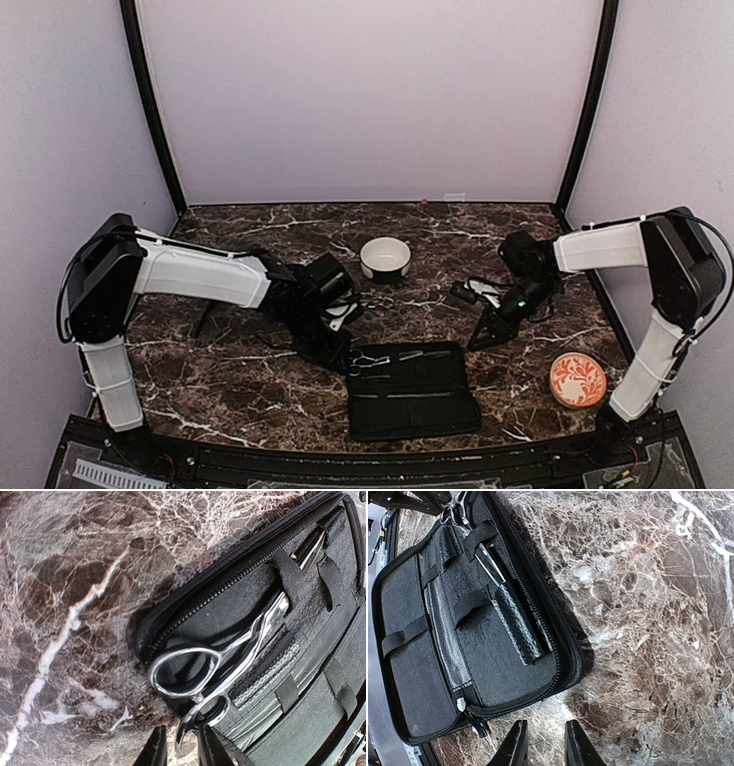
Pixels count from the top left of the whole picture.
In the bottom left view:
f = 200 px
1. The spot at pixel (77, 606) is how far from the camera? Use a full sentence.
The range from the camera to the spot at pixel (77, 606) is 7.3 cm.
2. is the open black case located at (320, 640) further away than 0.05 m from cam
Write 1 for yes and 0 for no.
1
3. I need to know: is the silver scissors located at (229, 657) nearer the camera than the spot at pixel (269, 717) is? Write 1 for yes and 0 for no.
1
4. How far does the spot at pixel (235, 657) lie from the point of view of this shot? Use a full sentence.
Relative to the camera, the spot at pixel (235, 657) sits at a depth of 9.7 cm.
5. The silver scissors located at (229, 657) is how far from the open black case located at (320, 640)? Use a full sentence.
distance from the open black case located at (320, 640) to the silver scissors located at (229, 657) is roughly 9.0 cm
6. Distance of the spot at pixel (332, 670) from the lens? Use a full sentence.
The distance between the lens and the spot at pixel (332, 670) is 13.1 cm.
